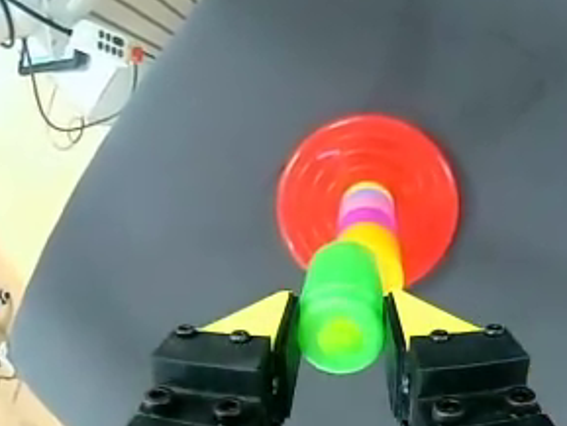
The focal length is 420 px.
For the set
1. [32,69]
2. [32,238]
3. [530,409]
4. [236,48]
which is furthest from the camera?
[32,238]

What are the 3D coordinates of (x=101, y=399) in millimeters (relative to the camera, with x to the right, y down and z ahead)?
(-278, 282, 532)

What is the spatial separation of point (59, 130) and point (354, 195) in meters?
1.387

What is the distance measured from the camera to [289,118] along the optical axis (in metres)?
0.402

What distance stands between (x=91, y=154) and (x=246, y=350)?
145.1cm

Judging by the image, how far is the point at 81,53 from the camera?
3.037ft

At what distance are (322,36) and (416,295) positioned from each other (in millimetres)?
276

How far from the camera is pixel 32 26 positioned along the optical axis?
1.512ft

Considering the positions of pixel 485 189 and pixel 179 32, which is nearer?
pixel 485 189

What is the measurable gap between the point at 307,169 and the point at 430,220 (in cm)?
12.3

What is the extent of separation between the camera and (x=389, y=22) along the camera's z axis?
36.4cm

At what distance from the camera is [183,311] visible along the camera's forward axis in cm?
46.5

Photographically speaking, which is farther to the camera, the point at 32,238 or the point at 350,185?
the point at 32,238

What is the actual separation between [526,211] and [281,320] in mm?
337

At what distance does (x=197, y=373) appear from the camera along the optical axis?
0.094 meters

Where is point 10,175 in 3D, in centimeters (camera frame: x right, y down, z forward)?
(-119.2, -10.3, 151.5)

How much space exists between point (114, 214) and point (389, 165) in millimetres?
322

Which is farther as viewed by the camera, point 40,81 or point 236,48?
point 40,81

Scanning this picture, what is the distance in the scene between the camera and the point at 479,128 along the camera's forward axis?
0.357 metres

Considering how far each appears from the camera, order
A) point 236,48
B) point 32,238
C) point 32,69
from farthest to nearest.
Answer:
point 32,238
point 32,69
point 236,48

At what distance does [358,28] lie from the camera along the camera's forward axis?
1.221 ft

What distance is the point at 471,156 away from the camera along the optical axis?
1.189 ft

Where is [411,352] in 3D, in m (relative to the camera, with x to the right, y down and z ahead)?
(0.029, 0.035, 0.094)
